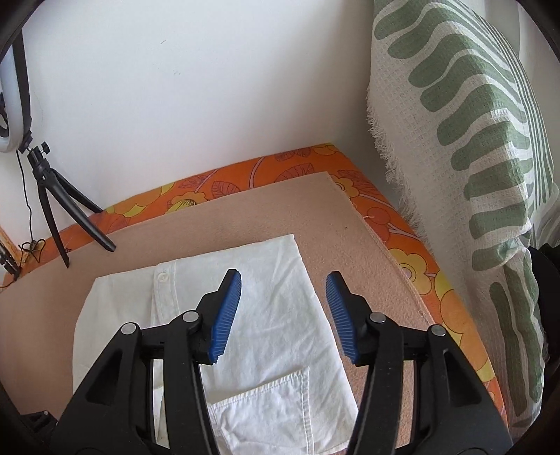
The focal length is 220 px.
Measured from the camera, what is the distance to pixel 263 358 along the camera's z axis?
154mm

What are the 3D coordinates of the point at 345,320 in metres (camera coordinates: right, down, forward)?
(0.027, 0.041, 0.079)

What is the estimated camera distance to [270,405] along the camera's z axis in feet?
0.395

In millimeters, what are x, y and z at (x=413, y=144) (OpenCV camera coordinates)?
(190, -111, 251)

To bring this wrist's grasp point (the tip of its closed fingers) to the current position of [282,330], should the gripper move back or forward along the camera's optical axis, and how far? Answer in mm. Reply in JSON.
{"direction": "forward", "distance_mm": 41}

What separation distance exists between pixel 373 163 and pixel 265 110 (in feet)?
0.704

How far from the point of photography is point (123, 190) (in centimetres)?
31.8

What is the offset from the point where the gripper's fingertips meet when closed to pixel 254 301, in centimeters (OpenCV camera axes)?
(-2.3, 3.4, 5.2)

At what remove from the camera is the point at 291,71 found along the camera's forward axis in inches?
10.44

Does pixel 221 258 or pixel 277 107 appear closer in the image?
pixel 221 258

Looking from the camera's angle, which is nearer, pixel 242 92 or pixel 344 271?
pixel 344 271

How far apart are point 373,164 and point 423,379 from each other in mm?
377

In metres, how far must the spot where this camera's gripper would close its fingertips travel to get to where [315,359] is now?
0.087

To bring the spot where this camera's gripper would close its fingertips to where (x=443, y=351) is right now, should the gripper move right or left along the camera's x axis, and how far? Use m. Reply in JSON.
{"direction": "right", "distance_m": 0.058}

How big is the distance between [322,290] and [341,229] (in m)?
0.087

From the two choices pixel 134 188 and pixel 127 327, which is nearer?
pixel 127 327

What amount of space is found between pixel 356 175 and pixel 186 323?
332 mm

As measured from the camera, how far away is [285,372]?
14.5 centimetres

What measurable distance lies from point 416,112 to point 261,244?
0.270 m

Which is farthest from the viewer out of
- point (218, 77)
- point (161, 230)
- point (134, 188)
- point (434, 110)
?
point (134, 188)

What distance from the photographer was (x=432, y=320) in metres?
0.183

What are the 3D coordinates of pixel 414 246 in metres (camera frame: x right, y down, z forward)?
(0.182, 0.034, 0.249)

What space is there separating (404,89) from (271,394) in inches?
14.81

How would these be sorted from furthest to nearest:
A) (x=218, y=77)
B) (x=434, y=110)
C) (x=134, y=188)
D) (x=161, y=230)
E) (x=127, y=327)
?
1. (x=134, y=188)
2. (x=161, y=230)
3. (x=218, y=77)
4. (x=434, y=110)
5. (x=127, y=327)

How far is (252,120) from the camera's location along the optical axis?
1.030ft

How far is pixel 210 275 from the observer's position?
198 millimetres

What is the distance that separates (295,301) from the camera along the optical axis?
0.597 ft
